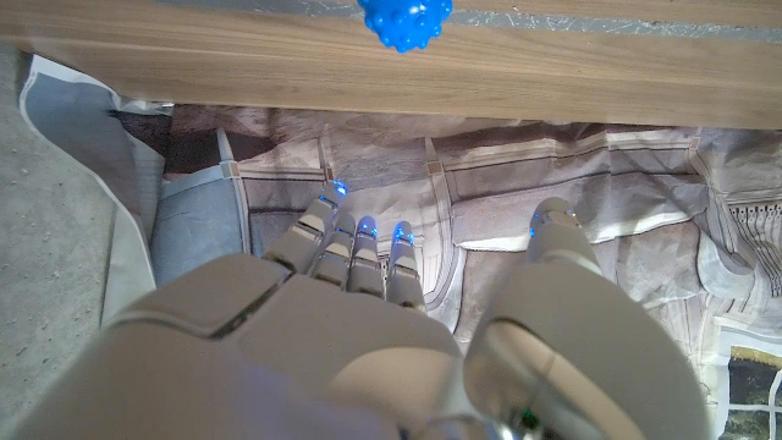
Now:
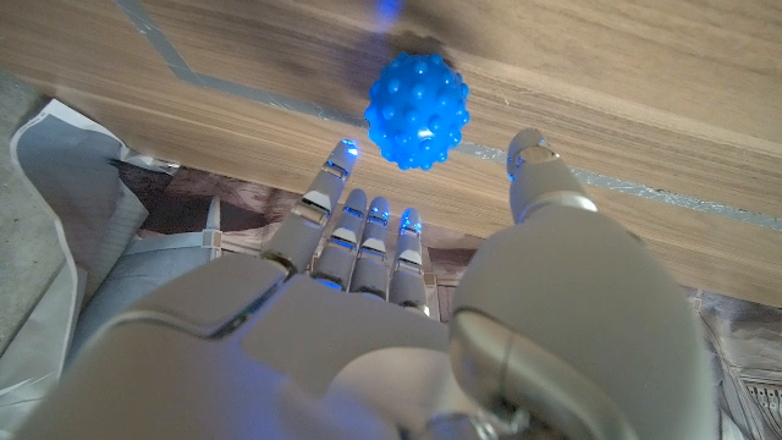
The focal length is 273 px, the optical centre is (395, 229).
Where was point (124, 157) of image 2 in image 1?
[118, 106]
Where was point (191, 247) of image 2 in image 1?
[215, 181]
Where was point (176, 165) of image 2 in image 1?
[170, 104]
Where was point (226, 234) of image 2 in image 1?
[241, 163]
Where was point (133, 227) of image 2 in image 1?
[157, 174]
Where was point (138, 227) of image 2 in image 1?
[161, 173]
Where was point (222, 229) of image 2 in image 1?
[236, 158]
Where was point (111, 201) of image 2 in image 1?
[128, 152]
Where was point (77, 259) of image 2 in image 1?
[128, 207]
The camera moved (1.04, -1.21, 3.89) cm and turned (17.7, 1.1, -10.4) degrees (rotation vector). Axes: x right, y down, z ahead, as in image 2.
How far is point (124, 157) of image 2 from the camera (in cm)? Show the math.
Match in image 1: (118, 106)
Lens distortion: small, but non-square pixels can throw off triangulation
Depth by eye ≈ 44.6 cm
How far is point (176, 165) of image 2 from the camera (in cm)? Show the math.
Match in image 1: (170, 104)
Lens distortion: small, but non-square pixels can throw off triangulation
Depth by eye ≈ 46.9 cm
